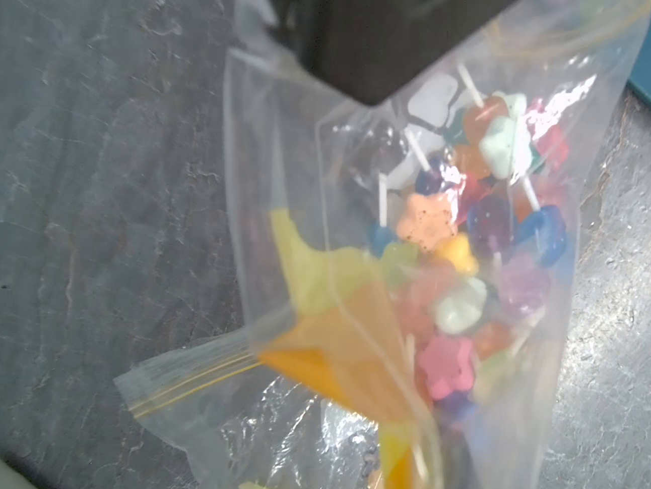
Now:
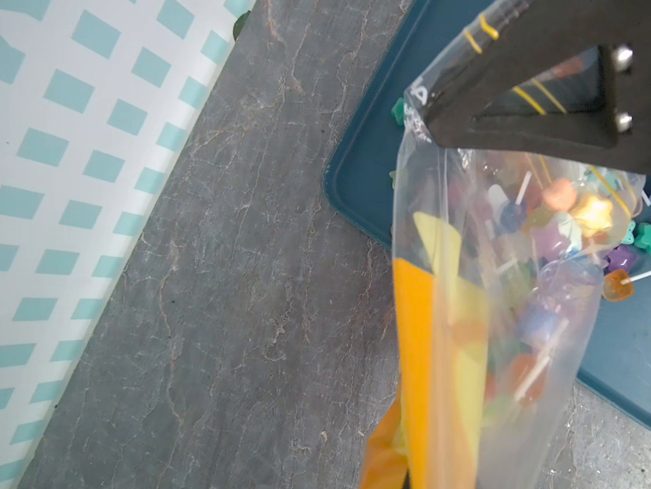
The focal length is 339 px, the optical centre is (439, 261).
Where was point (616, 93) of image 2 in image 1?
moved
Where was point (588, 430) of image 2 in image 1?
[628, 173]
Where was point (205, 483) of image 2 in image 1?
[41, 218]
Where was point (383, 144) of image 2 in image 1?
out of view
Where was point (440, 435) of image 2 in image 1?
moved
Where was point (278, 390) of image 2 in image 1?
[166, 84]
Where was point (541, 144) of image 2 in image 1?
moved
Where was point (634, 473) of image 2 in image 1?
out of view
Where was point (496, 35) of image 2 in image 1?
moved
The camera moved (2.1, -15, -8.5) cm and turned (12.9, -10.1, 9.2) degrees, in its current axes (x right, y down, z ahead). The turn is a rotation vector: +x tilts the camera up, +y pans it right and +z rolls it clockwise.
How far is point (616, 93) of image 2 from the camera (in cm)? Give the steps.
Match in image 1: it moved, so can't triangulate
Estimated depth ~ 9.4 cm
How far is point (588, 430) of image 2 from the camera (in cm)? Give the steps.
Match in image 1: (628, 173)
Lens distortion: small, but non-square pixels can throw off triangulation
Estimated depth ~ 26.9 cm
